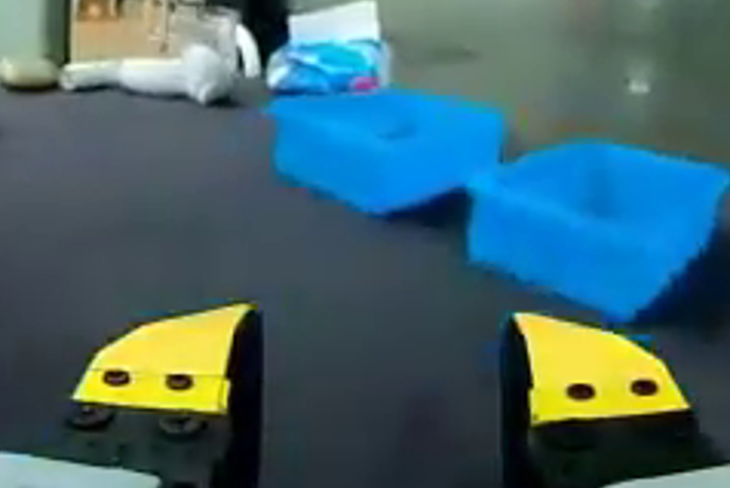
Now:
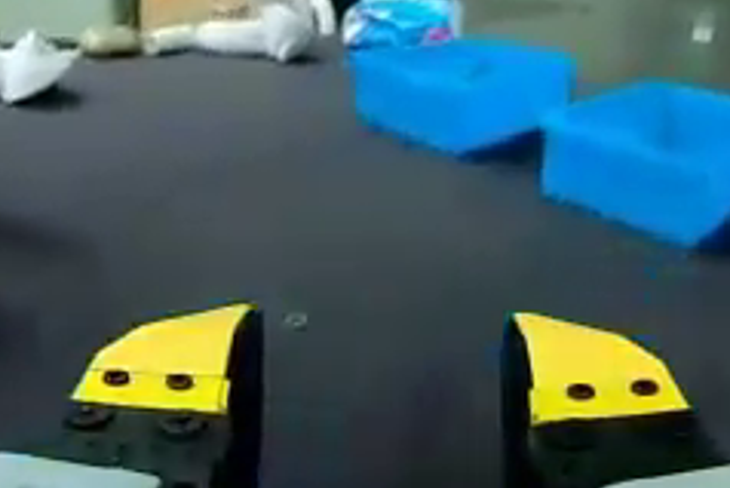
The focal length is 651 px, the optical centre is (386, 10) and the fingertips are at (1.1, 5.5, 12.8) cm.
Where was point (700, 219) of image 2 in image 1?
[637, 289]
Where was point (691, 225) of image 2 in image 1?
[627, 296]
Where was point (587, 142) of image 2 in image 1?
[516, 205]
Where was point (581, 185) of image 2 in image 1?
[509, 251]
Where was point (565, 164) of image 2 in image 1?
[493, 228]
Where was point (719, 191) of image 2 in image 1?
[657, 258]
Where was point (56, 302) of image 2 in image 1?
out of view
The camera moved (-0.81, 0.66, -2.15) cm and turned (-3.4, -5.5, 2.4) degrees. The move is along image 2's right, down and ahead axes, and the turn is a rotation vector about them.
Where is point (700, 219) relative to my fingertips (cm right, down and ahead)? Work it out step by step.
Same point in image 1: (637, 289)
Lens distortion: too large to triangulate
Depth ≈ 30.9 cm
Right of the camera ≈ 17.0 cm
Down from the camera ≈ 11.3 cm
Offset = (right, down, depth) − fingertips = (17.0, 11.3, 30.9) − (1.1, 5.5, 12.8) = (15.9, 5.8, 18.1) cm
Between the fingers? no
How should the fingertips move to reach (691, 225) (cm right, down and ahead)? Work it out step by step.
Same point in image 1: (627, 296)
Lens distortion: too large to triangulate
Depth ≈ 31.1 cm
Right of the camera ≈ 16.5 cm
Down from the camera ≈ 11.6 cm
Offset = (right, down, depth) − fingertips = (16.5, 11.6, 31.1) − (1.1, 5.5, 12.8) = (15.4, 6.1, 18.3) cm
Between the fingers? no
